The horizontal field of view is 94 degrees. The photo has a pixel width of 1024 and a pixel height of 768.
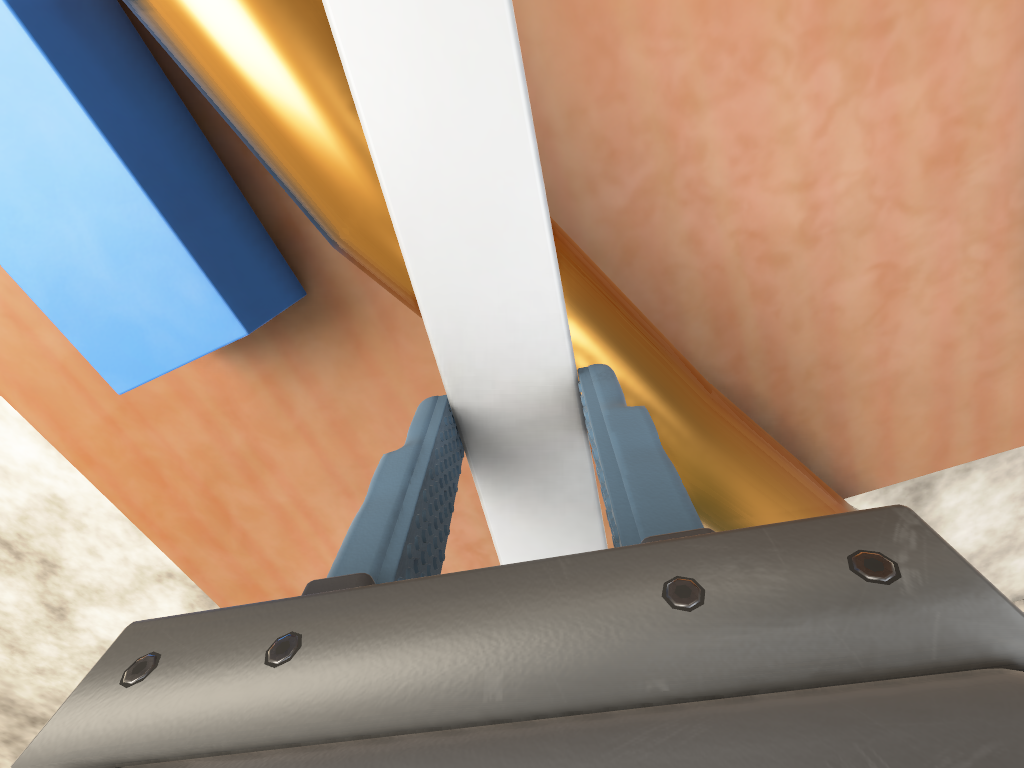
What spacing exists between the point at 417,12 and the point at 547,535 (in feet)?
0.50

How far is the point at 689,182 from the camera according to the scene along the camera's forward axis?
1.322ft

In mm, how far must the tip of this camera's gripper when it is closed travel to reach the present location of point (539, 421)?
10

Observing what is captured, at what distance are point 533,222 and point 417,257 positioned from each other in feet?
0.10

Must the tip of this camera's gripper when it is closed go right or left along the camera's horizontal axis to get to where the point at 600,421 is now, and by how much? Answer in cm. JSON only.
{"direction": "right", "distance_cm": 1.9}

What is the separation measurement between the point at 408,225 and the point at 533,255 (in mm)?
33

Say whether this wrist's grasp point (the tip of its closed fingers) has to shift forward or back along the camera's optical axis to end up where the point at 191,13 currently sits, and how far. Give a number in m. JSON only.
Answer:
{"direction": "forward", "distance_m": 0.066}

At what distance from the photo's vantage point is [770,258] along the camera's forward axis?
1.411 feet

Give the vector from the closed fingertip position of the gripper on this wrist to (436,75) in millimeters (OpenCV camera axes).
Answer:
(-19, -77, -46)

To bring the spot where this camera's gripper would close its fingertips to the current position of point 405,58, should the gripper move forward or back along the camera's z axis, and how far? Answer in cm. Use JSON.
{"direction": "back", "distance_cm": 4.7}

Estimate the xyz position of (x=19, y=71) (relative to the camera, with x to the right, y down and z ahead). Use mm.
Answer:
(-292, -185, 282)

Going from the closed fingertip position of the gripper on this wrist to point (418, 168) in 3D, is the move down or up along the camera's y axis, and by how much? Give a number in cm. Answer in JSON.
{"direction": "up", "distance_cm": 6.0}

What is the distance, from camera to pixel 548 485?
0.515ft

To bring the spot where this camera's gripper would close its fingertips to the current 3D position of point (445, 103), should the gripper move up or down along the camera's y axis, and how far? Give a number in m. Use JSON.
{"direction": "up", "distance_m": 0.072}

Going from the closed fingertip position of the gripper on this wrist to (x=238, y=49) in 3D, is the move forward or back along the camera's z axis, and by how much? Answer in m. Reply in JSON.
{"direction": "forward", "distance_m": 0.070}

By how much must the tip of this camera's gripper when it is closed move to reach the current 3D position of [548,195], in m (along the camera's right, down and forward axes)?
(0.029, -0.170, 0.257)

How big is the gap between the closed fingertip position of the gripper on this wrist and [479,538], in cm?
47.4

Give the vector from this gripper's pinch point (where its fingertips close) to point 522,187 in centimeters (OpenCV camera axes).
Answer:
(0.0, -5.6, -3.6)

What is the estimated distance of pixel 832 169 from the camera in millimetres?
397

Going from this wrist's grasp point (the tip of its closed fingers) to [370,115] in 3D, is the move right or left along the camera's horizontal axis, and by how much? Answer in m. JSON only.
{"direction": "left", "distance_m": 0.035}
